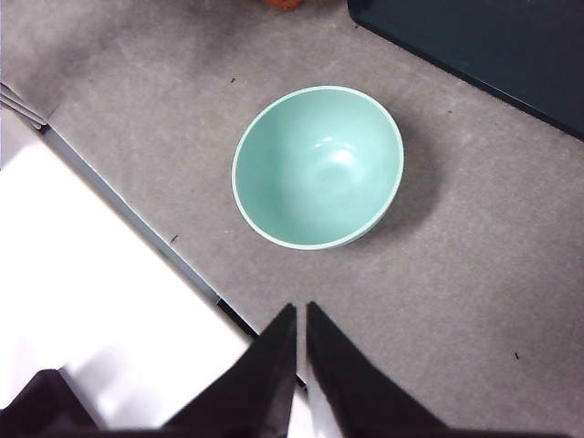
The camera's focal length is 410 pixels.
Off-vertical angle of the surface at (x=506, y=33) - 89°
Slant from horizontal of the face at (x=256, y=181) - 62°
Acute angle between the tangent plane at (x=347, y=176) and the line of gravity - 87°
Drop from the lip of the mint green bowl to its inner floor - 5 cm
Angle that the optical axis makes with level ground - 66°
